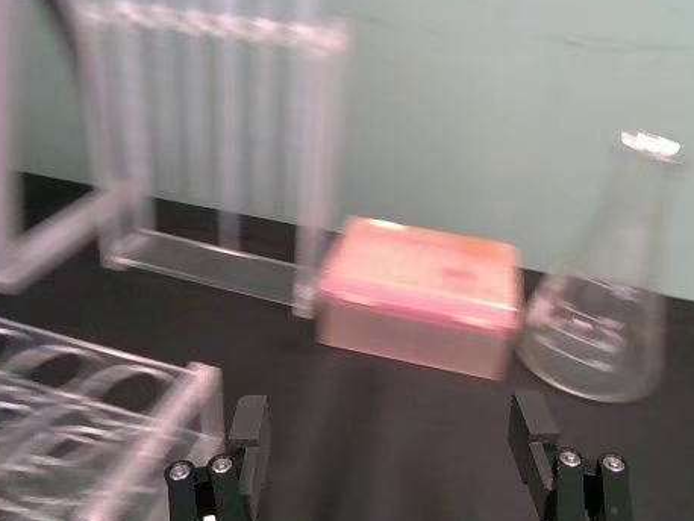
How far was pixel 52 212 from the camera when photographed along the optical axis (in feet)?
1.696

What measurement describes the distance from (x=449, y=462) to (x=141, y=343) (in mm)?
196

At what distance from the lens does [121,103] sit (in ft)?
1.276

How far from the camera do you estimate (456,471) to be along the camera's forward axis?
0.310 m

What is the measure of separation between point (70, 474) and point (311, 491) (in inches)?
4.39

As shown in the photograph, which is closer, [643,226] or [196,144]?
[643,226]

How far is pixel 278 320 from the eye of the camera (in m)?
0.399

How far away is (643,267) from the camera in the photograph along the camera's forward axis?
32.8 centimetres

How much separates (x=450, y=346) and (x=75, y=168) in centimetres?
77.8

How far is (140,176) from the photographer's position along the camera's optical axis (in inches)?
16.67

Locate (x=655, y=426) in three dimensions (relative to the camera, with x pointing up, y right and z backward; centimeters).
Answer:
(-9.6, 17.9, -35.0)

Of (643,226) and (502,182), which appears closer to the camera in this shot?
(643,226)

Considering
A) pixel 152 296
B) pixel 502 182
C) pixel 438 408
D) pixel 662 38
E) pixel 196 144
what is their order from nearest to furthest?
1. pixel 438 408
2. pixel 152 296
3. pixel 662 38
4. pixel 502 182
5. pixel 196 144

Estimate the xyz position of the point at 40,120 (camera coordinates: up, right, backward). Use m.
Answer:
(0.215, -0.470, -0.896)

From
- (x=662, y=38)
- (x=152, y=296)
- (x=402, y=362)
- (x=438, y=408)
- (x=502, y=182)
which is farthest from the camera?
(x=502, y=182)

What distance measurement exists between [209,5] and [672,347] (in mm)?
380

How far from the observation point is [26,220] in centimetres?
50.5

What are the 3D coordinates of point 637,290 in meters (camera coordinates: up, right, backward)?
(-0.016, 0.162, -0.333)

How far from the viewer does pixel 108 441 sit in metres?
0.296

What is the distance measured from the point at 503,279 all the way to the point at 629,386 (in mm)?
96

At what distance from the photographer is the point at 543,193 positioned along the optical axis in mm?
762

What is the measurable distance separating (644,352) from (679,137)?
17.76 inches

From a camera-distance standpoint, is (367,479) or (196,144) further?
(196,144)
